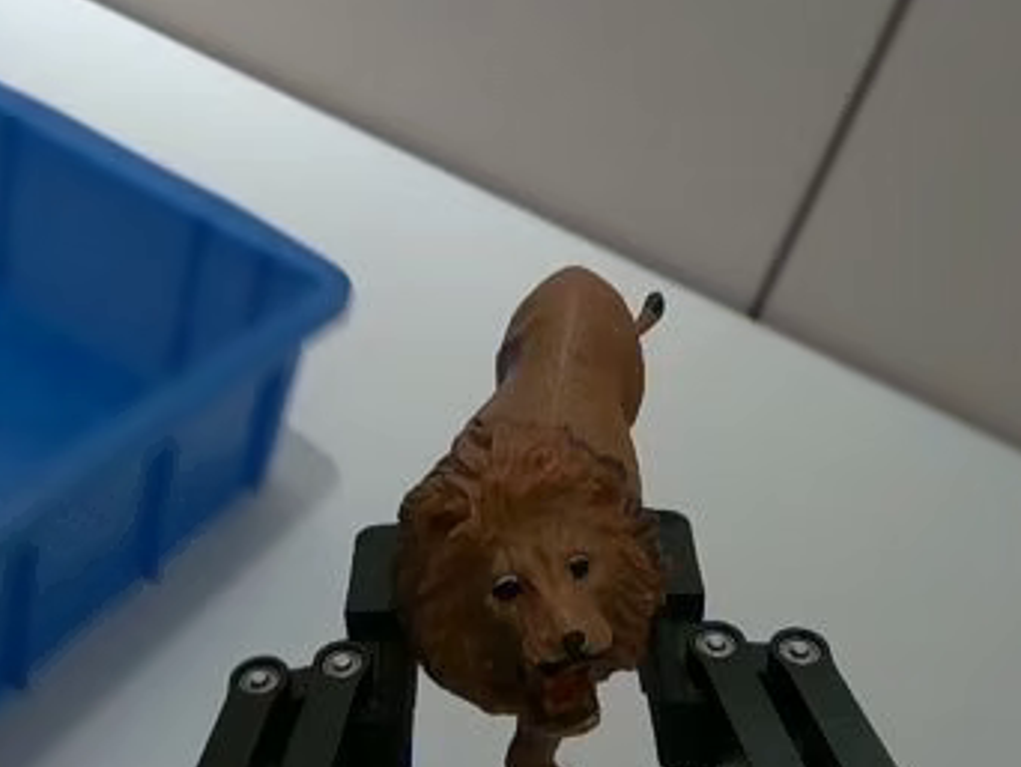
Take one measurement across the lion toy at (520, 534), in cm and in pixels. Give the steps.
Physical size ≈ 3.2 cm
Endpoints: (400, 537), (654, 532)
Apparent size = sqrt((654 - 400)^2 + (537 - 532)^2) = 254 px
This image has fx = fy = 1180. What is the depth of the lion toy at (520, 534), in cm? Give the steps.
Depth = focal length * physical size / apparent size = 1180 * 3.2 / 254 = 14.9 cm
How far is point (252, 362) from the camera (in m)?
0.294
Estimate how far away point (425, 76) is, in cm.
57.0
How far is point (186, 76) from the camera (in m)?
0.580
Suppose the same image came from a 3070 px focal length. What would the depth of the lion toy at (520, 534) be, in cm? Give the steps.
Depth = focal length * physical size / apparent size = 3070 * 3.2 / 254 = 38.7 cm
